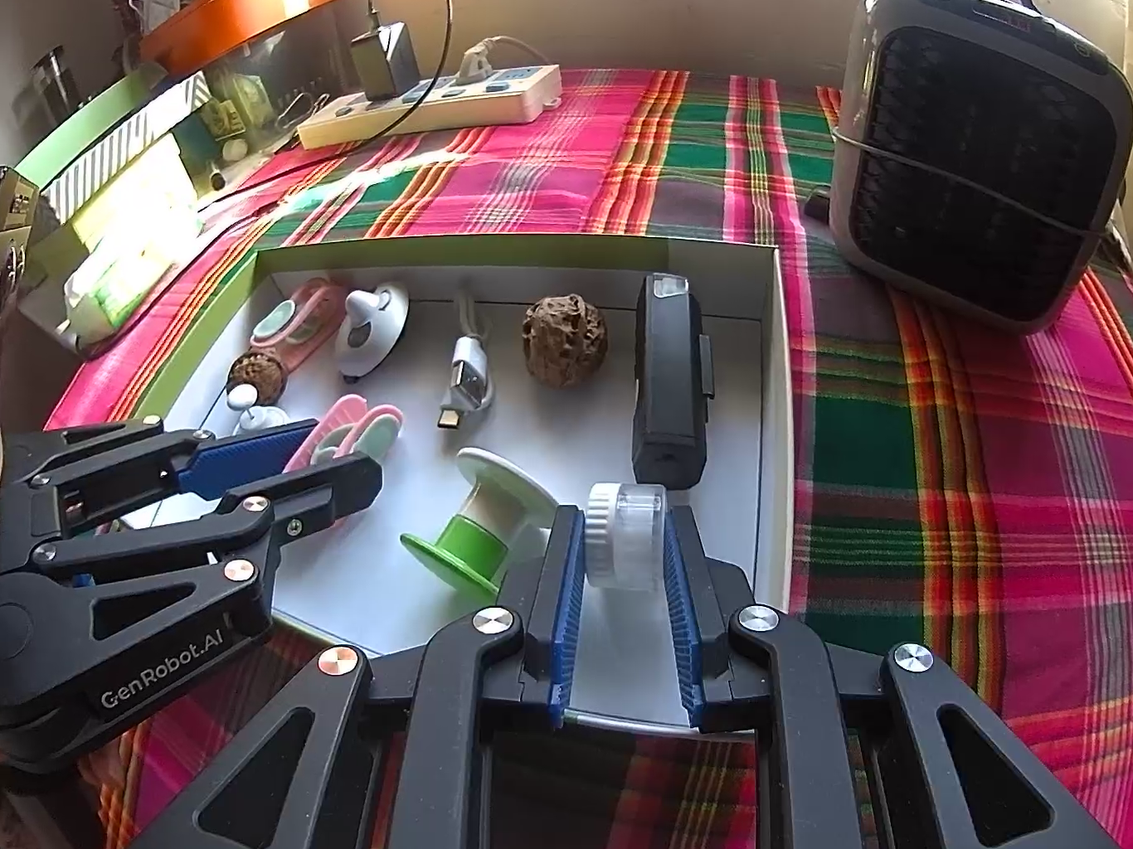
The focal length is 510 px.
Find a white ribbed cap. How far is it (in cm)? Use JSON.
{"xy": [624, 535], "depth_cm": 11.6}
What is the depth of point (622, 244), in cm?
17.1
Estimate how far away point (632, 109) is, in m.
0.34
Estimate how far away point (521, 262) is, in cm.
18.5
